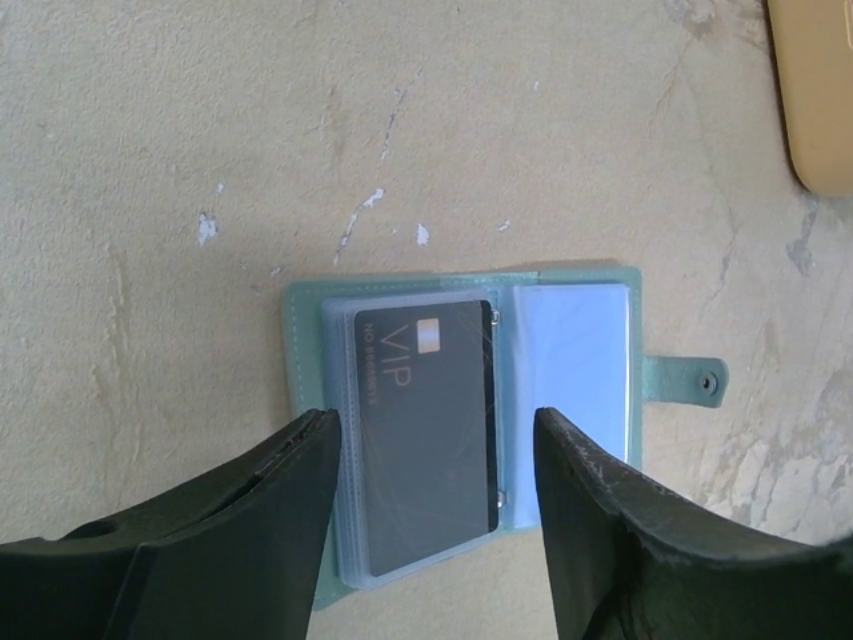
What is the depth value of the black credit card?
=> About 19.0 centimetres
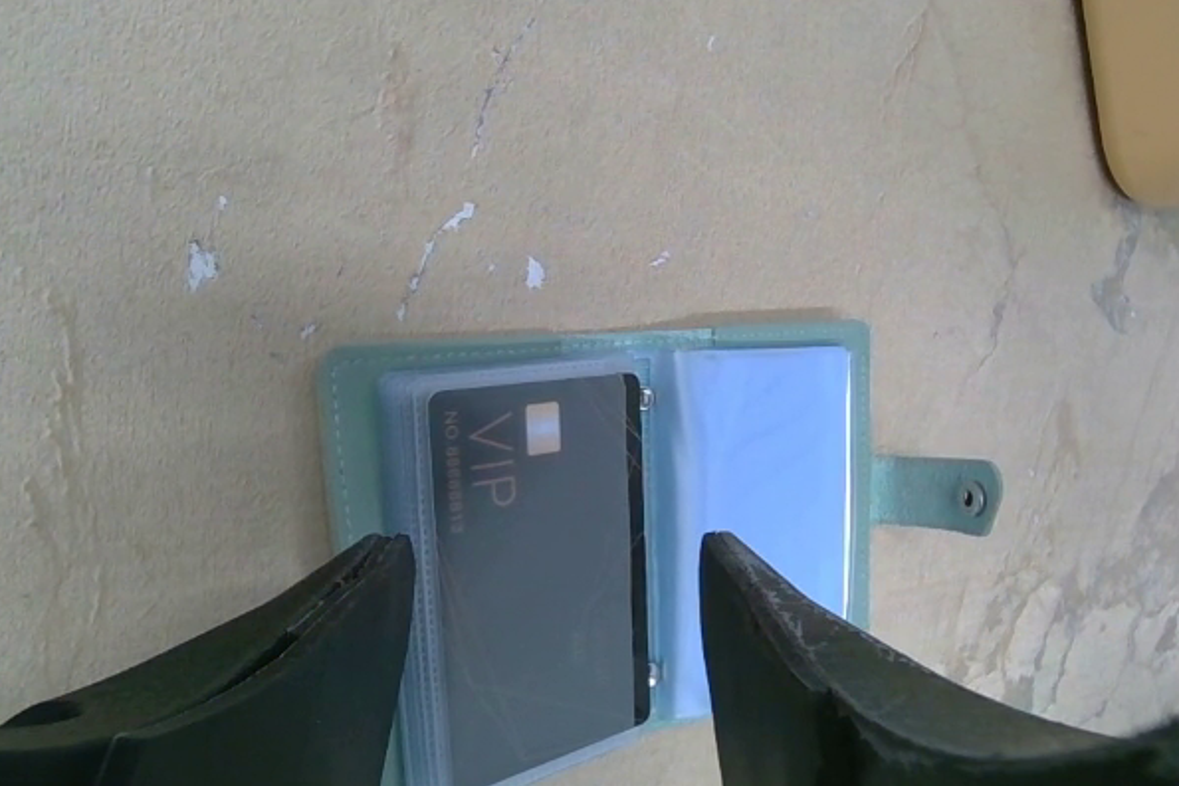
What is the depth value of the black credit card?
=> About 18.2 centimetres
